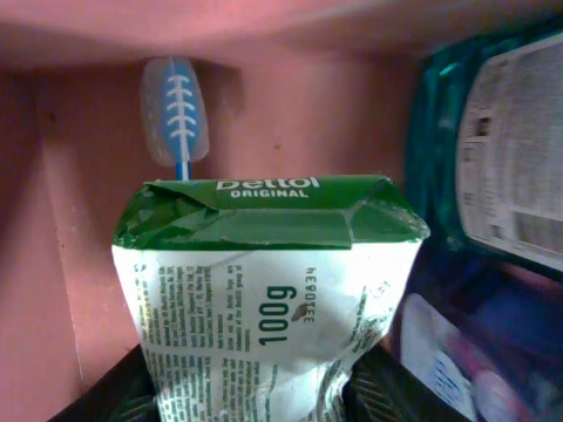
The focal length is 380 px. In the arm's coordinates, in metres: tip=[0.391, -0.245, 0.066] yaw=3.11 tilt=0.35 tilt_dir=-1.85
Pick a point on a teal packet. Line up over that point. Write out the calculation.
Teal packet: at (524, 141)
Where the gripper would land: (257, 346)
Gap right in the image ~ 0.068 m
Gap up in the image ~ 0.053 m
Image right, in the arm's axes = (cos(yaw), sin(yaw)) = (cos(3.11), sin(3.11)) = (-1.000, 0.032)
Image up, in the arm's axes = (-sin(yaw), cos(yaw)) = (-0.032, -1.000)
Move = gap right * image right + gap up * image up = 0.068 * (-1.000, 0.032) + 0.053 * (-0.032, -1.000) = (-0.070, -0.051) m
New position = tip + move = (0.391, -0.245) + (-0.070, -0.051) = (0.321, -0.296) m
Distance to move = sqrt((-0.070)**2 + (-0.051)**2) = 0.087 m
Lined up already (within 0.02 m)? 0.087 >= 0.02, so no
